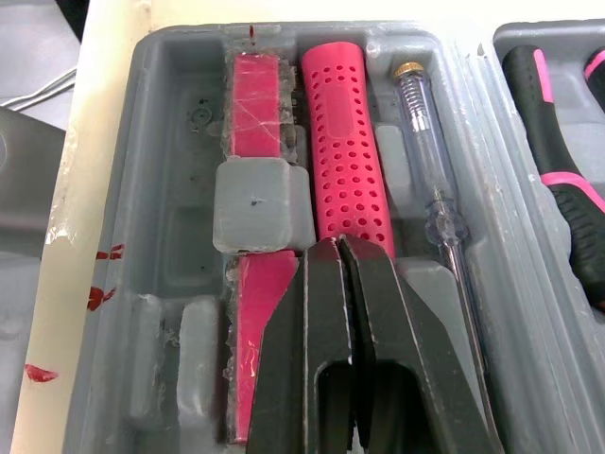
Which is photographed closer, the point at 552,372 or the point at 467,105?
the point at 552,372

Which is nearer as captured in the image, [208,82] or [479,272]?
[479,272]

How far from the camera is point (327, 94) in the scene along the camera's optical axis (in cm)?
12.1

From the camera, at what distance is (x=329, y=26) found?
0.130 meters

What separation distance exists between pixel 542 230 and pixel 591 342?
3.2cm

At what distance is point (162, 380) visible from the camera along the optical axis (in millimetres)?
96

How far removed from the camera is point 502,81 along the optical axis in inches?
4.92

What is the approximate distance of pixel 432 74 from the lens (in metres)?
0.133

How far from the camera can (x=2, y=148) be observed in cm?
23.7

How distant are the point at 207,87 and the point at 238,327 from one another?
3.64 inches

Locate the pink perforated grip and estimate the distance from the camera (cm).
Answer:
(345, 162), 11.3 cm

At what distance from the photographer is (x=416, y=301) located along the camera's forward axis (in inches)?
2.73

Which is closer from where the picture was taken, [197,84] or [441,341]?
[441,341]

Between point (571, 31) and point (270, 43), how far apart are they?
0.112 meters

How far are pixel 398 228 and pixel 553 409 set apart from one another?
6.1 cm

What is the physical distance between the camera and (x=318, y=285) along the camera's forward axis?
0.240 feet

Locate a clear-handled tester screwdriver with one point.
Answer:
(427,156)

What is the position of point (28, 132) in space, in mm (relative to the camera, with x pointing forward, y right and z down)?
(245, -185, -64)

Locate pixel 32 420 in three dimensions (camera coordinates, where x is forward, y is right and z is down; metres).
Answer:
(0.105, -0.078, 0.055)
